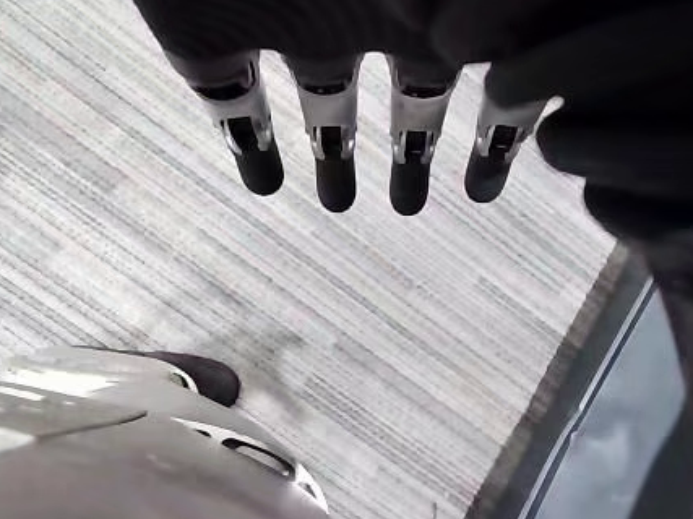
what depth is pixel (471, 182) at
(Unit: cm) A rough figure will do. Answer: It's 18 cm away.
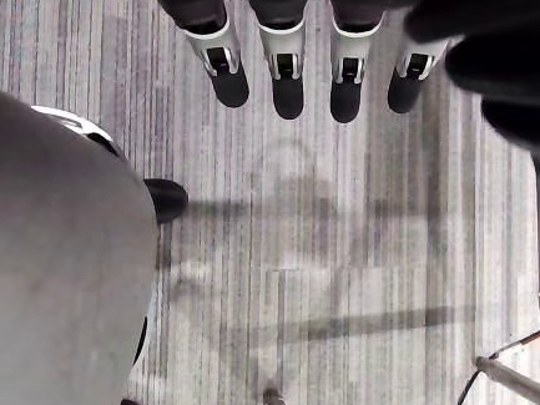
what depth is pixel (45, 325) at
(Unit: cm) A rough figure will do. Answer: It's 13 cm away.
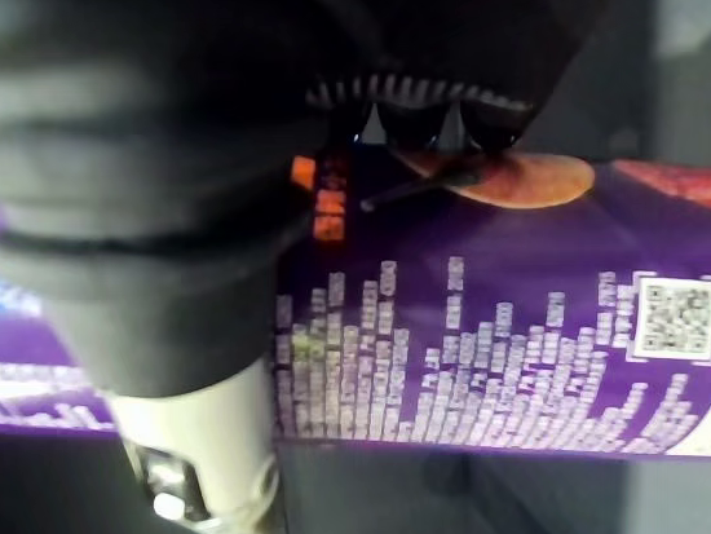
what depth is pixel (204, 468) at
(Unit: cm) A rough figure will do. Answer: It's 6 cm away.
